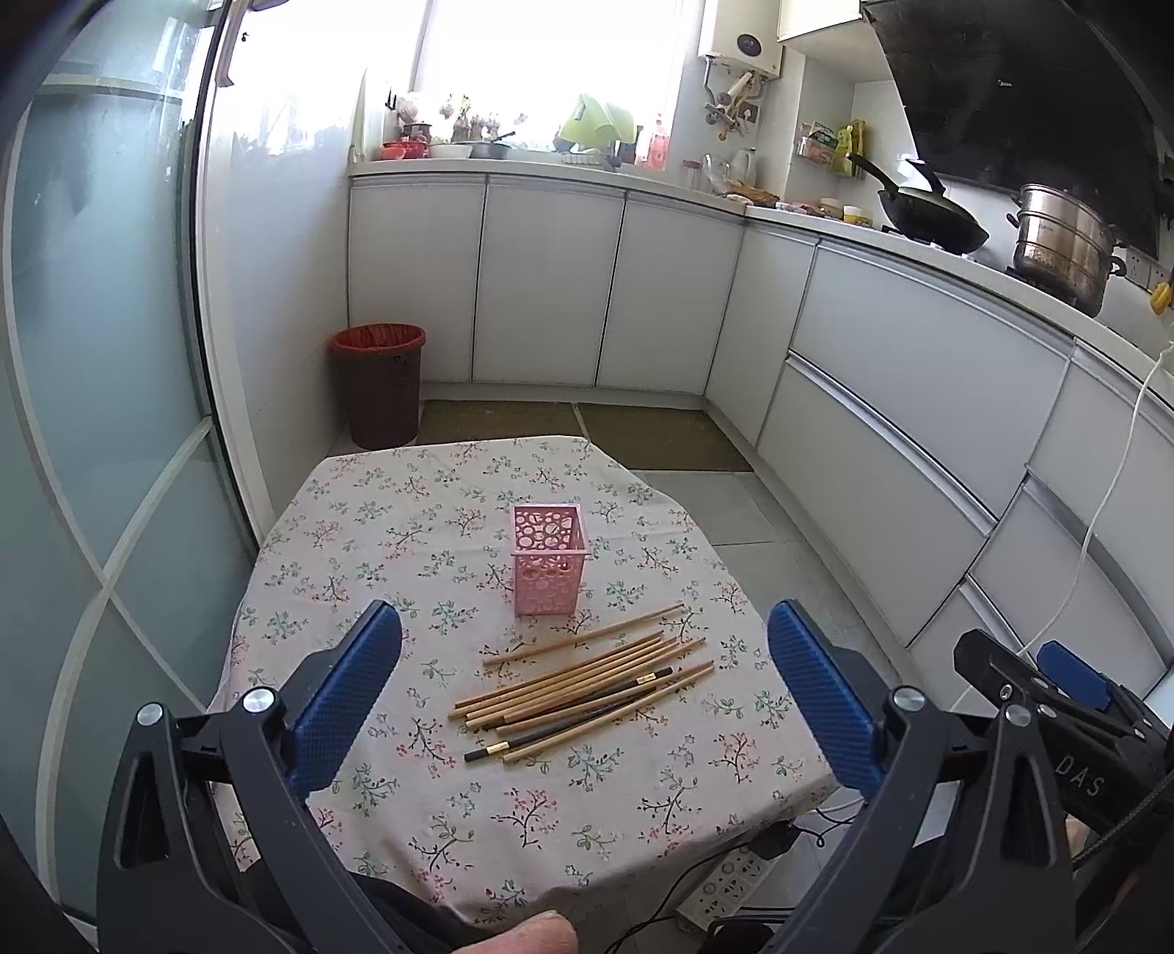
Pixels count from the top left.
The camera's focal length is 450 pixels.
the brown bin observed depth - 39 in
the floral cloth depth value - 22 in
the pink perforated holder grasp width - 3 in
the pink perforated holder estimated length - 5 in
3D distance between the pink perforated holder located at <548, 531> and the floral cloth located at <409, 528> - 8 in
